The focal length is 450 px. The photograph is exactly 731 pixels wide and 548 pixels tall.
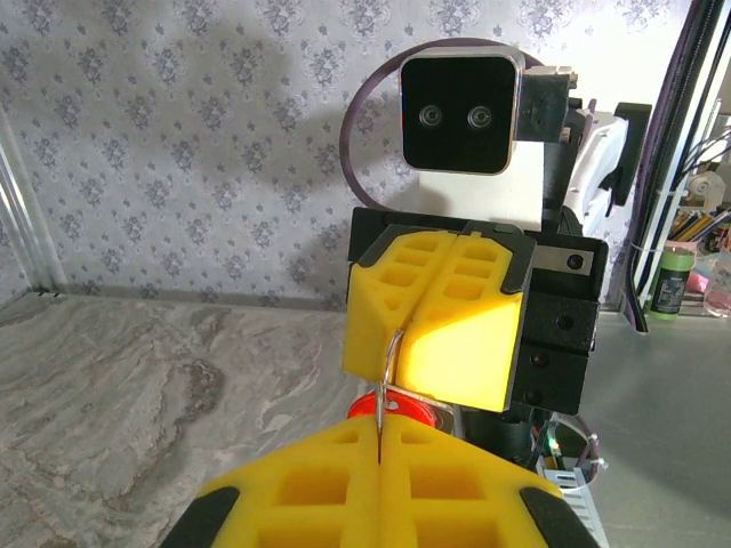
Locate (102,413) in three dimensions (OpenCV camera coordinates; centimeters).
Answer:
(-31.9, 16.5, 52.6)

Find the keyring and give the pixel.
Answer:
(393, 405)

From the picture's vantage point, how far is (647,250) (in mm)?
659

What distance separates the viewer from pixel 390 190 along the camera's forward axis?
698mm

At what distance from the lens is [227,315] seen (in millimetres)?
711

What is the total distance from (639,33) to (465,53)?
1.886 feet

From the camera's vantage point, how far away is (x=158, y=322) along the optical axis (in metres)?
0.69

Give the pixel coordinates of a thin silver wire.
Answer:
(387, 370)

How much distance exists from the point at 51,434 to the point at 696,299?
94.9cm

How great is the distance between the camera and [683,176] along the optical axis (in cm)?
60.5

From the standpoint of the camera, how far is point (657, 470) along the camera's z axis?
461mm

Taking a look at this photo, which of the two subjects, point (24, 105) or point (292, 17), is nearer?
point (292, 17)

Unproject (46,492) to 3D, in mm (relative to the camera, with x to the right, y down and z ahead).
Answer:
(-318, 214, 435)

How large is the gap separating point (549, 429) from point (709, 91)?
46.6cm

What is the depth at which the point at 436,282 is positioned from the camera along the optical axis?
125mm

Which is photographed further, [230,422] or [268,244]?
[268,244]

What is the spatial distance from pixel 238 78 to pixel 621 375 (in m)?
0.67

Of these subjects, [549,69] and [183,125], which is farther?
[183,125]

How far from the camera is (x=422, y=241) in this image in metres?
0.15
